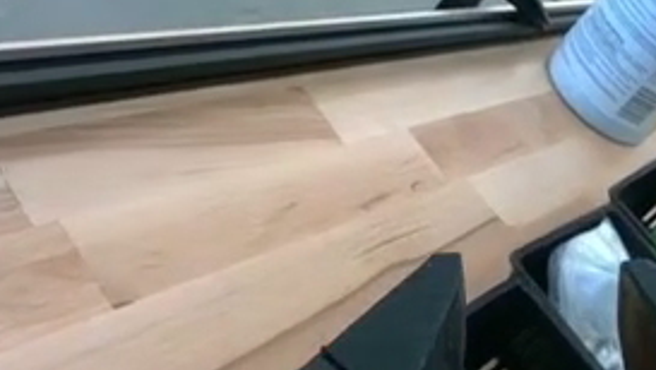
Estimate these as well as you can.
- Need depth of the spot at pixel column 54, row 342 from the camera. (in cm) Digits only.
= 29.2
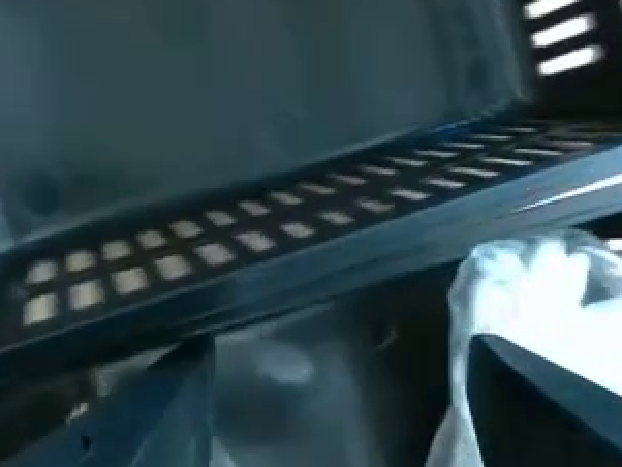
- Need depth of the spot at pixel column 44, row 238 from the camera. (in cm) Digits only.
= 14.0
